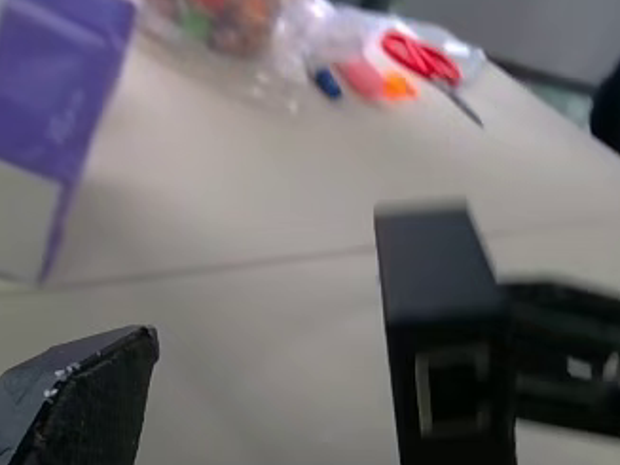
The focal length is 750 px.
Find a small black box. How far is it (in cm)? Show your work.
Location: (444, 298)
Endpoints: (395, 400), (512, 387)
Apparent size = √((512 − 395)² + (400 − 387)²) = 118 px
Actual size ≈ 2.2 cm
Distance from the camera = focal length × actual size / apparent size = 750 × 2.2 / 118 = 14.0 cm
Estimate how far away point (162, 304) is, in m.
0.28
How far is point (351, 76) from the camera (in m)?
0.55
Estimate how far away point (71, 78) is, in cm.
25.9
